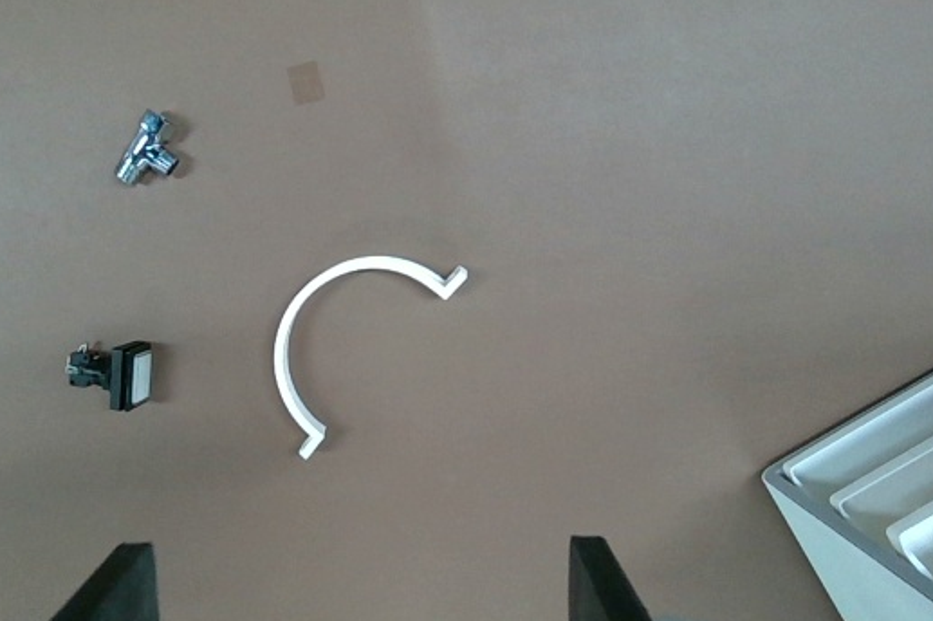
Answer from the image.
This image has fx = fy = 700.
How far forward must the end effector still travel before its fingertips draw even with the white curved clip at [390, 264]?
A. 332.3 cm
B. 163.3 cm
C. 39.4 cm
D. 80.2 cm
C
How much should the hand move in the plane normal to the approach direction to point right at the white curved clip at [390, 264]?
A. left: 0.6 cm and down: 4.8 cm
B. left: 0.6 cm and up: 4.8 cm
B
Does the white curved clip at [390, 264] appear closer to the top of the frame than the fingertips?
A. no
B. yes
B
